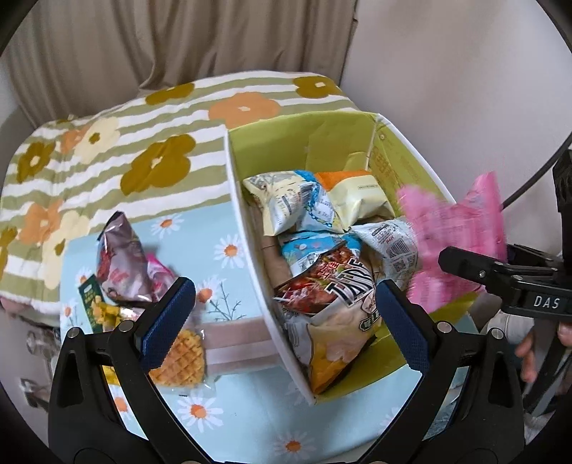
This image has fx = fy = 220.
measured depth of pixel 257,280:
17.0 centimetres
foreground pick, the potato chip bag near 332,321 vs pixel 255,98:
The potato chip bag near 332,321
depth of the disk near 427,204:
No disk visible
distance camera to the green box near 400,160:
29.4 centimetres
